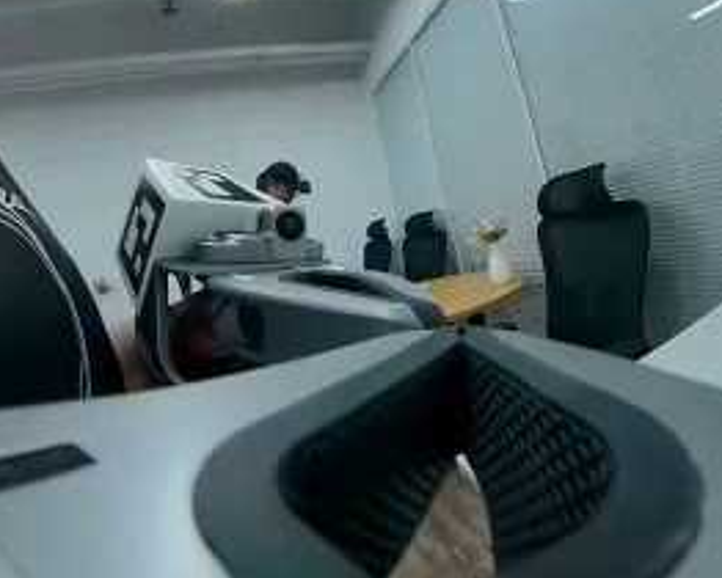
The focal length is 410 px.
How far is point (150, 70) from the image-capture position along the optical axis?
3.36 metres

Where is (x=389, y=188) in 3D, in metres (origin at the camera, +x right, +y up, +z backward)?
(0.262, 0.959, -4.009)

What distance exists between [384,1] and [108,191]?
10.125ft

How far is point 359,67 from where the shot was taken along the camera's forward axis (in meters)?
3.86

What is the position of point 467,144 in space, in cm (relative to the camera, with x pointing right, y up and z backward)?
(62.5, 85.2, -235.0)

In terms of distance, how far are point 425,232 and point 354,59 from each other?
1.98 meters

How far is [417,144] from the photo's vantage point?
10.105ft

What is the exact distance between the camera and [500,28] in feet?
5.51

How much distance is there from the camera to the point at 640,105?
1106 millimetres

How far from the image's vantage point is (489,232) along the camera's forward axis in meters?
1.85

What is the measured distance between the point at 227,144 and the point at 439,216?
85.57 inches

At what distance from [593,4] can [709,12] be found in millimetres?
502

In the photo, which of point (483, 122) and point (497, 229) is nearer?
point (497, 229)

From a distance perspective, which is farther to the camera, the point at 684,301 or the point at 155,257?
the point at 684,301

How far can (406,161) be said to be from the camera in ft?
11.23

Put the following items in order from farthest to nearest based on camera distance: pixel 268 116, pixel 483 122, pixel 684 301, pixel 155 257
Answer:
1. pixel 268 116
2. pixel 483 122
3. pixel 684 301
4. pixel 155 257

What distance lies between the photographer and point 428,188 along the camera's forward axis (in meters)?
3.11

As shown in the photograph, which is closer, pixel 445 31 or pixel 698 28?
pixel 698 28

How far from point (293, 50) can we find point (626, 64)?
3087 millimetres

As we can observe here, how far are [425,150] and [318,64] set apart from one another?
1743 millimetres

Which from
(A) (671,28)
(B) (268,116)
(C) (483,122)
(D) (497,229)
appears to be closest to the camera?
(A) (671,28)

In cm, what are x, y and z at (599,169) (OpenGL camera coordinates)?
(80.9, 37.0, -122.7)

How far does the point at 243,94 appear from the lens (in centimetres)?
379.4
